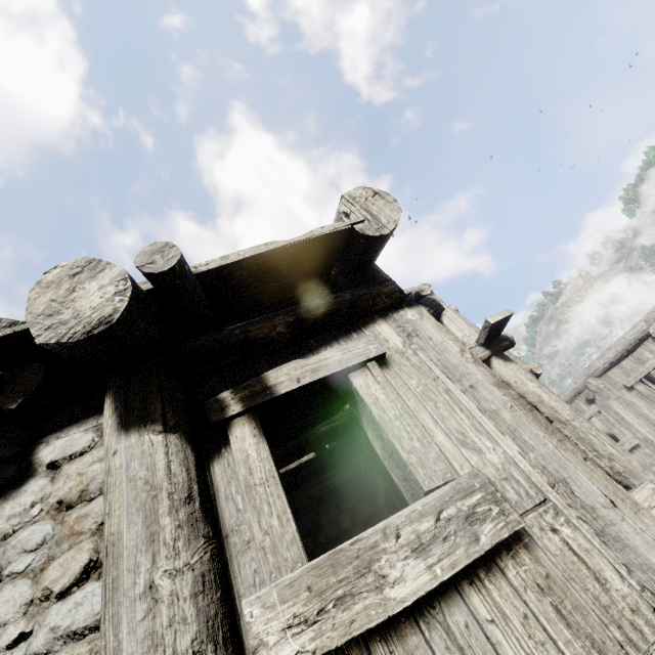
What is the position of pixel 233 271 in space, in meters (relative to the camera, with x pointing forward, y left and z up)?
(2.55, 0.73, 0.43)

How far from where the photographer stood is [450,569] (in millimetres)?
1525

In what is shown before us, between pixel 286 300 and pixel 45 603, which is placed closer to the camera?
pixel 45 603

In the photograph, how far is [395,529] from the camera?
5.43ft

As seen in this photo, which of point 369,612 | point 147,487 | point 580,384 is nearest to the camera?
point 369,612

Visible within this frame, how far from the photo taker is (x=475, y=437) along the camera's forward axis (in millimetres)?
2064

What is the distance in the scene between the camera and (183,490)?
5.76ft

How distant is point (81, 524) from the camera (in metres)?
1.75

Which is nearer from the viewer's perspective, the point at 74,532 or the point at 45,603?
the point at 45,603

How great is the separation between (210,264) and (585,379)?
495 inches

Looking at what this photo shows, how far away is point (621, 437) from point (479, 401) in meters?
11.4

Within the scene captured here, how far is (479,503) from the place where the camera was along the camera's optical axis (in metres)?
1.72

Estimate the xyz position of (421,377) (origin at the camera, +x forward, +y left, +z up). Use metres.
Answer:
(2.42, -0.69, -0.37)

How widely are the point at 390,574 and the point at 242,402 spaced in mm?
1322

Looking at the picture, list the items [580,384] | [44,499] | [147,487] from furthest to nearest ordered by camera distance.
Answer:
[580,384]
[44,499]
[147,487]

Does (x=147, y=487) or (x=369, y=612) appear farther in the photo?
(x=147, y=487)

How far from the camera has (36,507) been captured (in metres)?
1.84

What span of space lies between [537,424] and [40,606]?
9.07ft

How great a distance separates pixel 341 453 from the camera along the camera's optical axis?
5438mm

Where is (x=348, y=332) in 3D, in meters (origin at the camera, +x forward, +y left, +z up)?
(2.83, -0.18, -0.04)

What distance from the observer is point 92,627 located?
144 centimetres

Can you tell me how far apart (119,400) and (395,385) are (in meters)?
1.86

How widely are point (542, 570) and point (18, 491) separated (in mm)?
2864
